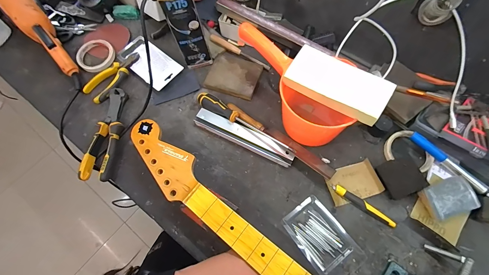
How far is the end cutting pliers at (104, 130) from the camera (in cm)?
53.9
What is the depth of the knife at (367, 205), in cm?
47.4
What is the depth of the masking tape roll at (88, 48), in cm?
63.0
